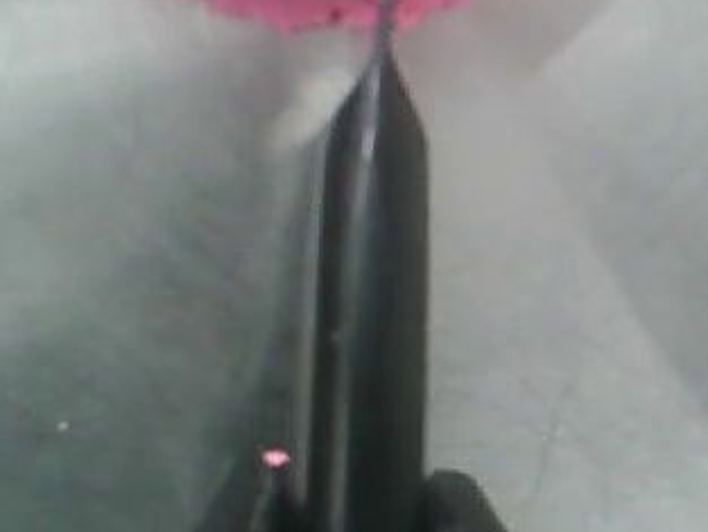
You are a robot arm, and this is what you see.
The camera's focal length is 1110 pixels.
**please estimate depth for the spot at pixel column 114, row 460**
12.8 centimeters

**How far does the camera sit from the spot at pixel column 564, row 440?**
13.7 centimeters

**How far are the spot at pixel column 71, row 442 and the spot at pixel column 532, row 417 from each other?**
5.5 centimeters

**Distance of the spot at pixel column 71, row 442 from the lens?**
12.8 centimeters

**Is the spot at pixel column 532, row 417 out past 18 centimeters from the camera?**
no

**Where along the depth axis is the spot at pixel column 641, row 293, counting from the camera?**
13.6 centimeters

